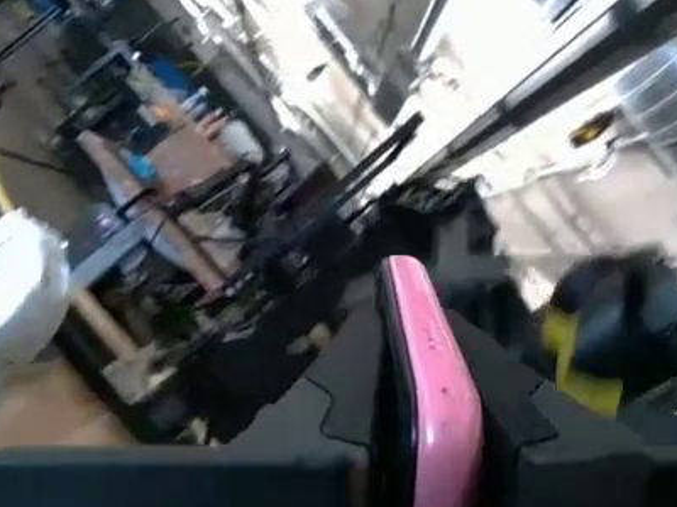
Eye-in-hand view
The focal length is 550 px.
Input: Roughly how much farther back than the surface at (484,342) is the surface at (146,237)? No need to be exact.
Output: 7 ft
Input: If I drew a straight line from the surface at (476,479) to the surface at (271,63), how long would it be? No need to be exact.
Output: 16 ft
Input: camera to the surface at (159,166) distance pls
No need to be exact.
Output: 8 ft
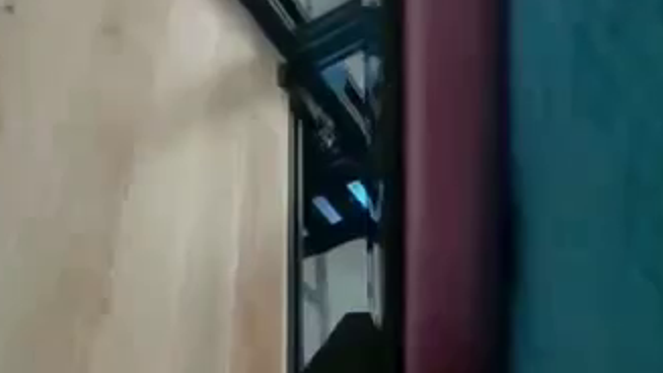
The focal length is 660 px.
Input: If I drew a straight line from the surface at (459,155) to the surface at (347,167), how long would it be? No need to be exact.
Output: 2 ft
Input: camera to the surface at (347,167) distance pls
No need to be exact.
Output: 2 ft
